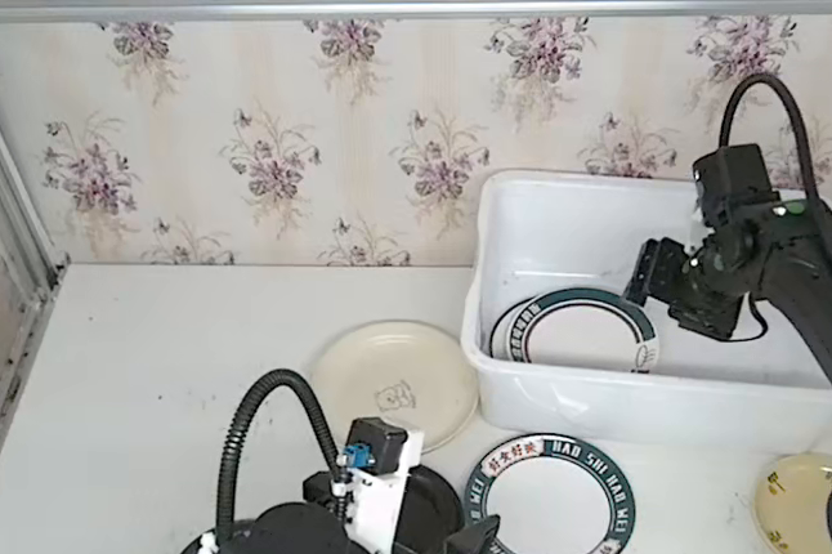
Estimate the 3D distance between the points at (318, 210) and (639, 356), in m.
0.451
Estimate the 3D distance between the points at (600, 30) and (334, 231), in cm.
42.3
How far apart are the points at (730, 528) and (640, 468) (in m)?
0.114
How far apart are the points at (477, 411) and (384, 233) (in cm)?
31.6
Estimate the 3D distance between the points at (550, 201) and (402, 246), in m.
0.225
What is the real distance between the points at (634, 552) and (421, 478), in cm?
23.4
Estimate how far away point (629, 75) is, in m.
1.107
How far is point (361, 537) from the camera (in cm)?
63.5
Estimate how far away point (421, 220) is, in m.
1.240
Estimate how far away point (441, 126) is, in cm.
115.9
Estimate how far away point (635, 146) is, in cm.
117.2
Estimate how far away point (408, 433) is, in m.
0.618
